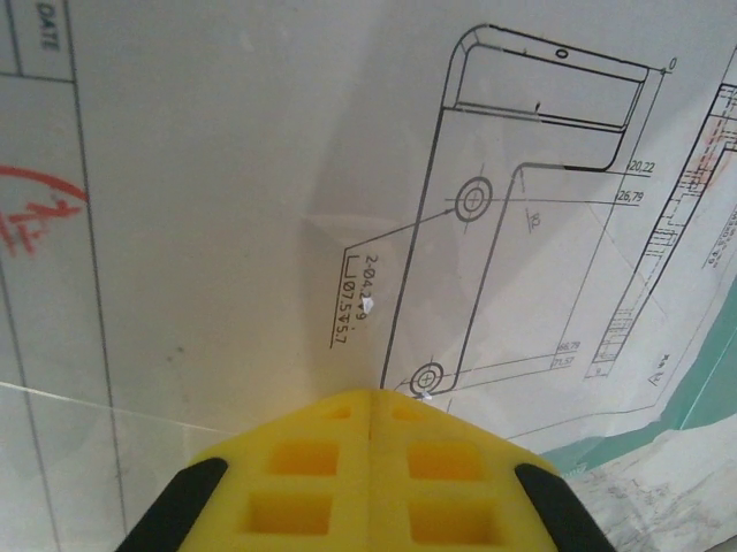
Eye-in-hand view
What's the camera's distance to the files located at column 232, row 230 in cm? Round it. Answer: Close to 7 cm.
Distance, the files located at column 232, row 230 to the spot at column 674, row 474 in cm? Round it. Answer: Estimated: 25 cm.
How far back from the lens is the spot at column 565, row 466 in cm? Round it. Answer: I'd estimate 16 cm.
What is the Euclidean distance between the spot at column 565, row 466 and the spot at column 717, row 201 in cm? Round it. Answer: They're about 10 cm apart.
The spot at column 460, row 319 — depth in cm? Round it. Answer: 10 cm.
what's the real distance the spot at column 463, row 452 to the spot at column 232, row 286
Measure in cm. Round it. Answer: Around 4 cm.
